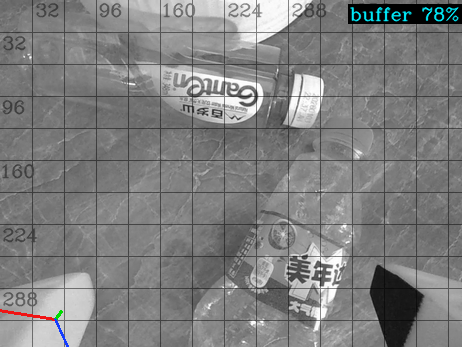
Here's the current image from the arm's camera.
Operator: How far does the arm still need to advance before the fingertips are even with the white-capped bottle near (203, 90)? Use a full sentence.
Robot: The along-axis distance from the fingertips to the white-capped bottle near (203, 90) works out to 9.1 cm.
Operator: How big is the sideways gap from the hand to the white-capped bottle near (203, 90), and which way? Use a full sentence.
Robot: The lateral move that lines the hand up with the white-capped bottle near (203, 90) is 1.6 cm left.
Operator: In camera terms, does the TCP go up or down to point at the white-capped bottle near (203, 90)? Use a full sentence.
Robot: Judging by the wrist camera, the tool tip reaches alignment with the white-capped bottle near (203, 90) by moving up.
